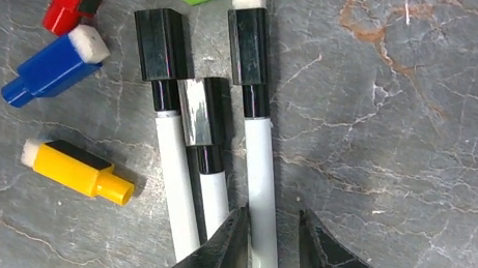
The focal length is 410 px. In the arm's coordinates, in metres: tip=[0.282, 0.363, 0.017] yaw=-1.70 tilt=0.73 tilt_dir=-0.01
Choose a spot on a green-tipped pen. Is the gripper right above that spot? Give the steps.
Green-tipped pen: at (260, 187)
Going straight down, the gripper lands at: (272, 222)
Error right in the picture ~ -0.004 m
Error up in the picture ~ 0.015 m
Picture right, in the arm's axes = (cos(yaw), sin(yaw)) = (cos(-1.70), sin(-1.70)) = (-0.129, -0.992)
Picture up, in the arm's axes = (-sin(yaw), cos(yaw)) = (0.992, -0.129)
Move = error right * picture right + error up * picture up = -0.004 * (-0.129, -0.992) + 0.015 * (0.992, -0.129) = (0.015, 0.002) m
Goal = tip + move = (0.282, 0.363) + (0.015, 0.002) = (0.297, 0.365) m
Length of the move = sqrt(0.015**2 + 0.002**2) = 0.015 m
Lined up (within 0.02 m)? 0.015 < 0.02, so yes
